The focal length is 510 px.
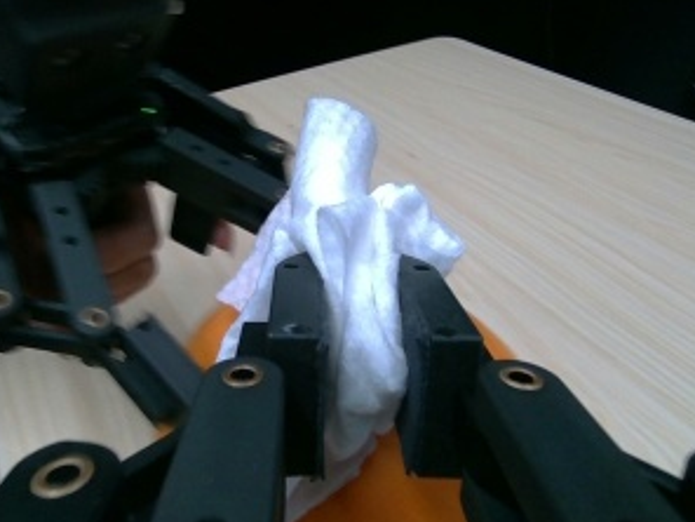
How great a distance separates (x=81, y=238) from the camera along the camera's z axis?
121 millimetres

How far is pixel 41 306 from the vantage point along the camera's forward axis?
0.12 metres

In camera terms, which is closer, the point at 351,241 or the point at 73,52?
the point at 351,241

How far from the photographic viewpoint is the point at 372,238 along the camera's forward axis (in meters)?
0.09

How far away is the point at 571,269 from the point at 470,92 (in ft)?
0.92

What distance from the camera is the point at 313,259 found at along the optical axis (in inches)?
3.60

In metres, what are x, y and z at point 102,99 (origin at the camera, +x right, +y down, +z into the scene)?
(-0.079, -0.052, 0.156)

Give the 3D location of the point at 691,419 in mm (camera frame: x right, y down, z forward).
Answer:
(160, 74, 254)

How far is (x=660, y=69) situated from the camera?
1520mm

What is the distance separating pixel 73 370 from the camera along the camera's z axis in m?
0.26

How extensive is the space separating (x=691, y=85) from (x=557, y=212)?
58.13 inches

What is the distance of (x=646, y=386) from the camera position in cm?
26.8

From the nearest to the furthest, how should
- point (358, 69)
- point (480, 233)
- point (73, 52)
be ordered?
point (73, 52) < point (480, 233) < point (358, 69)

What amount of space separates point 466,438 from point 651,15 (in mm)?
1750

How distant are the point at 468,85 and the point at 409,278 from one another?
522mm

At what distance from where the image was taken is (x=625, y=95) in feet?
5.21

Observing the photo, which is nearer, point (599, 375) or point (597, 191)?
point (599, 375)

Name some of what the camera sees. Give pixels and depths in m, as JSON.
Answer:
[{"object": "white wipe", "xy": [348, 231], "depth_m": 0.092}]
